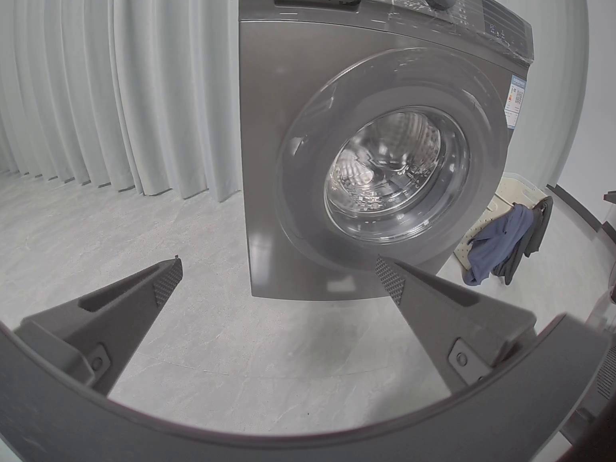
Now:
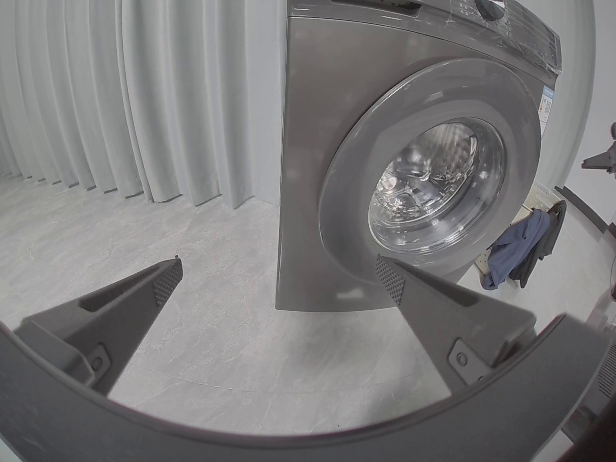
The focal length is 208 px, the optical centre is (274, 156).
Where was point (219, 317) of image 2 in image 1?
[198, 302]
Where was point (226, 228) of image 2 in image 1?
[211, 220]
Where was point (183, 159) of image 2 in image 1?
[171, 154]
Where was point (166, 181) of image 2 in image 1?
[156, 175]
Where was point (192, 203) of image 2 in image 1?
[180, 196]
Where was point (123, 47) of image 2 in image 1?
[115, 48]
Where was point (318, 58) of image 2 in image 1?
[265, 55]
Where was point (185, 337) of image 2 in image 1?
[165, 320]
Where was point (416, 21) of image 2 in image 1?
[359, 16]
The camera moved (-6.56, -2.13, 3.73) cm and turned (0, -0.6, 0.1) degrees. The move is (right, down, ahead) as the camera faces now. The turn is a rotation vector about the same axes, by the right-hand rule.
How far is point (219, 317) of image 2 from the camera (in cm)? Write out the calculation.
Same point in image 1: (198, 302)
Lens distortion: too large to triangulate
Depth by eye ≈ 51.6 cm
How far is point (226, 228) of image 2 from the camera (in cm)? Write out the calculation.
Same point in image 1: (211, 220)
Lens distortion: small
Corrected for the turn = (211, 220) rotated by (0, 0.6, -0.1) degrees = (213, 220)
Shift in x = 213 − 226 = -13 px
Pixels from centre = 213 − 274 = -61 px
Depth = (focal length × move right − pixels from centre × move ahead) ÷ shift = (208 × (-6.56) − (-61) × 3.73) ÷ (-13) = (-1364.48 − (-227.53)) ÷ (-13) = -1136.95 ÷ (-13) = 87.5 cm
